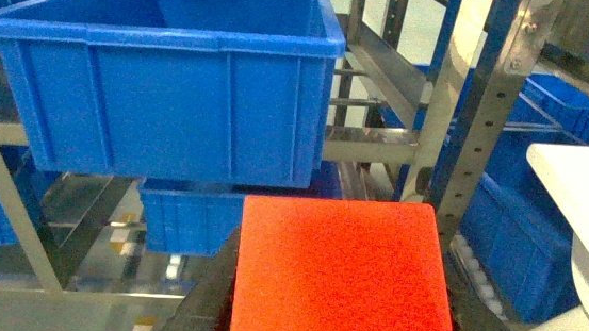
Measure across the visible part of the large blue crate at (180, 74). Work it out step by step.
True size ~ 32.6 cm
Edges: (3, 64), (331, 84)
Size in the image = sqrt((331 - 3)**2 + (84 - 64)**2) = 329 px
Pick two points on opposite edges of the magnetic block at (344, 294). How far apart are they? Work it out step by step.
True size ~ 3.5 cm
Edges: (233, 294), (446, 294)
Size in the image = 446 - 233 = 213 px
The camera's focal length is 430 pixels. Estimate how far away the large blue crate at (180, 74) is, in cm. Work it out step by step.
Distance = focal length * true size / size in the image = 430 * 32.6 / 329 = 42.6 cm
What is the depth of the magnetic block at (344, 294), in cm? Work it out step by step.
Distance = focal length * true size / size in the image = 430 * 3.5 / 213 = 7.1 cm
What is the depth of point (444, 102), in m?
0.584
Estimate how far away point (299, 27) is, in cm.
81.3
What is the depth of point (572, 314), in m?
0.530
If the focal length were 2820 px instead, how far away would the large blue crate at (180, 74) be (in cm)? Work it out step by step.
Distance = focal length * true size / size in the image = 2820 * 32.6 / 329 = 279.4 cm
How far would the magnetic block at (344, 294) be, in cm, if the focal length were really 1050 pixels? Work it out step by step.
Distance = focal length * true size / size in the image = 1050 * 3.5 / 213 = 17.3 cm
